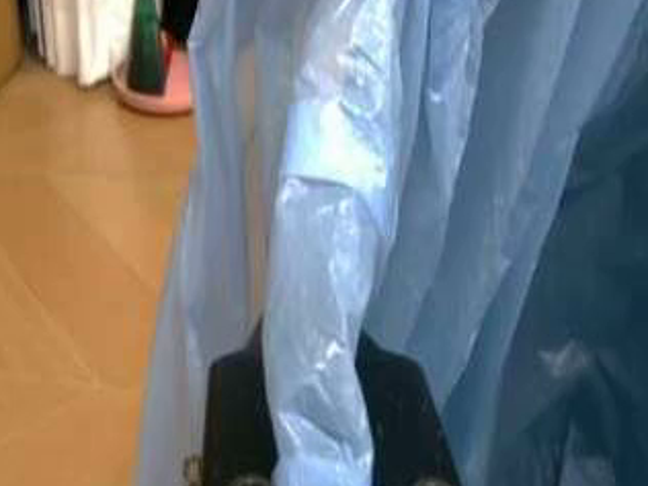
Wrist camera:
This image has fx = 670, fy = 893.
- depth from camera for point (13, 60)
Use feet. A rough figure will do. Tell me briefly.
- Roughly 4 ft from the viewpoint.
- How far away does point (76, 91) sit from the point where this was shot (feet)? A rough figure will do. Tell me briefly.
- Close to 4 ft.
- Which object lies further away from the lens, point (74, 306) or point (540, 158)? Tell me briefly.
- That's point (74, 306).
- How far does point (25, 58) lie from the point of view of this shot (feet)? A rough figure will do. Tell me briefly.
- 5 ft.
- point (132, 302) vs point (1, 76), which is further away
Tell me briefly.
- Point (1, 76) is the more distant one.
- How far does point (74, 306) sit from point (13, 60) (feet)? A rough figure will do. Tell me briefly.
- Looks like 2 ft.
